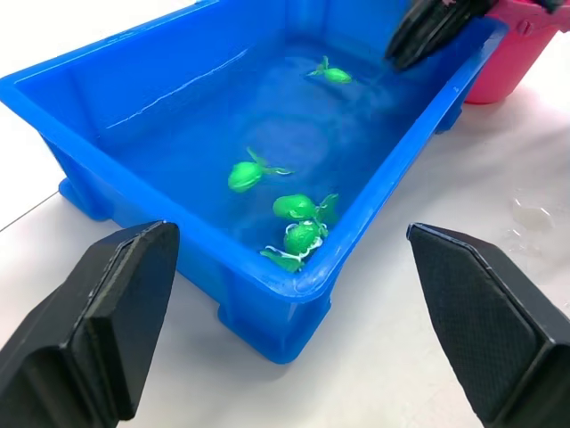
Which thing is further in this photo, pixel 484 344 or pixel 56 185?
pixel 56 185

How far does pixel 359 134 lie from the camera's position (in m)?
0.270

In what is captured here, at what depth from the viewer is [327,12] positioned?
32.6 centimetres

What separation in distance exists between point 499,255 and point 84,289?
78 mm

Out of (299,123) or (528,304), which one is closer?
(528,304)

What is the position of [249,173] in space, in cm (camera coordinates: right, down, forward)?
(-2.0, -2.4, 22.2)

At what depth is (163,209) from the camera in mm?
125

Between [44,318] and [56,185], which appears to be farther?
[56,185]

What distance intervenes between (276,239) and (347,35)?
227 millimetres

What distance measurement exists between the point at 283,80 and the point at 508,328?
28.7cm

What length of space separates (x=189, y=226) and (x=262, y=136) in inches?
5.99

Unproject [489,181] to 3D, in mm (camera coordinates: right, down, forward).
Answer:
(169, -24, 281)

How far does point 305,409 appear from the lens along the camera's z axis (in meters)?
0.166

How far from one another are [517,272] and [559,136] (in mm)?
348

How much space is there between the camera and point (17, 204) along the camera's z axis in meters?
0.222

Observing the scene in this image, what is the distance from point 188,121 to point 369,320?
18.6cm

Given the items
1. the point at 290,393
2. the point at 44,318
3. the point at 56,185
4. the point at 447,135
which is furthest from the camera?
the point at 447,135

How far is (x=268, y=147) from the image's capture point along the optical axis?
253mm

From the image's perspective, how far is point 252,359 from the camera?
0.577 ft

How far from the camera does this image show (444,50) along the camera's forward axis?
0.285 meters

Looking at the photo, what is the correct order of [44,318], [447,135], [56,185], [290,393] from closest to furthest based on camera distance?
[44,318] → [290,393] → [56,185] → [447,135]

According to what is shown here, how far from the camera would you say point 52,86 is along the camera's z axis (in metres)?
0.181

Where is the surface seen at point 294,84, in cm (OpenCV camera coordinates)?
(1.1, -11.1, 30.7)
